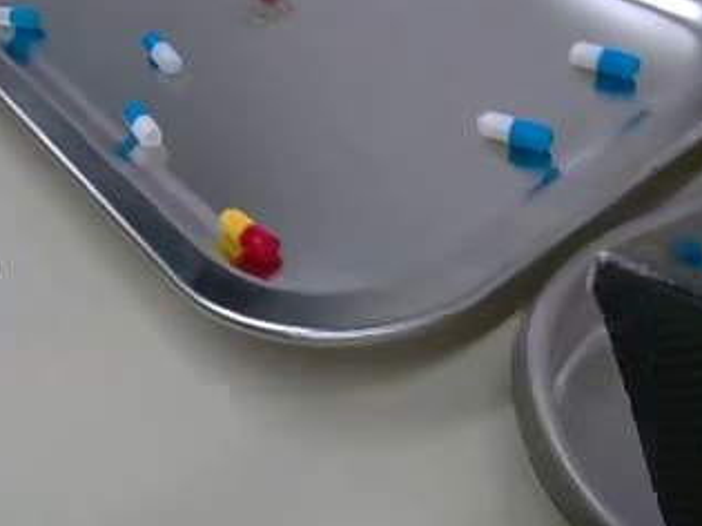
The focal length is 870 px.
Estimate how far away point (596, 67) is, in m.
0.251
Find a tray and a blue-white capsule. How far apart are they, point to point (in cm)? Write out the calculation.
Tray: pixel (375, 223), depth ≈ 22.8 cm
Blue-white capsule: pixel (524, 134), depth ≈ 23.0 cm
Difference across the image ≈ 4.7 cm
Depth difference = 23.0 - 22.8 = 0.2 cm
Total distance = sqrt(difference across the image^2 + depth difference^2) = sqrt(4.7^2 + 0.2^2) = 4.7 cm
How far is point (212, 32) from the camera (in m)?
0.307
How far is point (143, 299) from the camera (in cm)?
22.2
